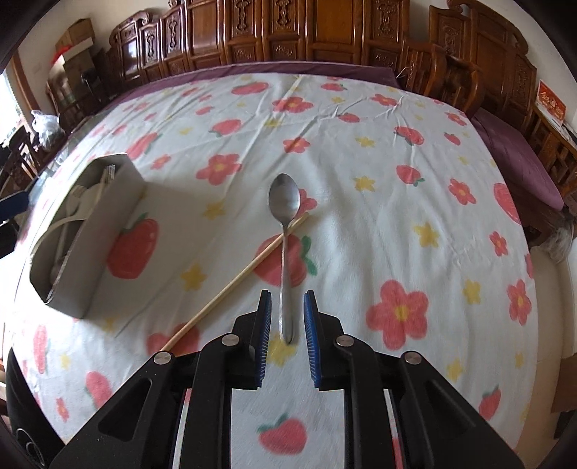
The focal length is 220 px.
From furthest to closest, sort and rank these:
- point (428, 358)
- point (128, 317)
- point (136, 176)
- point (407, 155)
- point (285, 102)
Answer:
point (285, 102), point (407, 155), point (136, 176), point (128, 317), point (428, 358)

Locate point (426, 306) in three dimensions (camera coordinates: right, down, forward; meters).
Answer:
(0.115, 0.052, 0.153)

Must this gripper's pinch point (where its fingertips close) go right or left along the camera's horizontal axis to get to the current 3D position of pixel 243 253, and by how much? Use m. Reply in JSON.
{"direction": "left", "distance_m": 0.039}

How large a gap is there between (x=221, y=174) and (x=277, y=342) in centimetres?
19.1

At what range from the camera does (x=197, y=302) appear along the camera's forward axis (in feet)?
0.558

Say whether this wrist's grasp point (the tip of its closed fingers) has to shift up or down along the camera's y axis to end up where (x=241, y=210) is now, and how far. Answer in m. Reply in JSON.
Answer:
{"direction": "up", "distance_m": 0.069}

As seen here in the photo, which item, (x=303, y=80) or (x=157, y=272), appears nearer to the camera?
(x=157, y=272)

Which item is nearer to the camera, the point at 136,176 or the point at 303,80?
the point at 136,176

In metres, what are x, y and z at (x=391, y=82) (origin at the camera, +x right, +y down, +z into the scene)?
(0.401, -0.622, 0.621)

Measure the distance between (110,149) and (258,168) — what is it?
37.9cm

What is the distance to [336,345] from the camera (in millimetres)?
78

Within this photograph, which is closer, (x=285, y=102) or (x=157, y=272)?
(x=157, y=272)

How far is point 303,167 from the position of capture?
237 millimetres

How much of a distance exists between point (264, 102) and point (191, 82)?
13.08 inches

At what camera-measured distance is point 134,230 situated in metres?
0.214

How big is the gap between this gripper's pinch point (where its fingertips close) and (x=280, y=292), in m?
0.042

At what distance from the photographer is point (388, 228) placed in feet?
0.630

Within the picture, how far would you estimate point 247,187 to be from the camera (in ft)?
0.749

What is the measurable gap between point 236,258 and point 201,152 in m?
0.177

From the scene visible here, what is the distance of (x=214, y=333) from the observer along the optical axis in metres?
0.157

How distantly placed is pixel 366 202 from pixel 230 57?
1230 millimetres

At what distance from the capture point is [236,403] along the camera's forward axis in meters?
0.129

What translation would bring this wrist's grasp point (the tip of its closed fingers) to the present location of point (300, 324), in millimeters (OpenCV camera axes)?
(9, 24, 28)

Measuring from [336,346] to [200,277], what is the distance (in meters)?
0.141

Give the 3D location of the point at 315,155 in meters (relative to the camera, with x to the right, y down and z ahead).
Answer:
(0.034, -0.103, 0.247)

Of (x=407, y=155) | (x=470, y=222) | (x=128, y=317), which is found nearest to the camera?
(x=128, y=317)

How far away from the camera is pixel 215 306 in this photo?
168mm
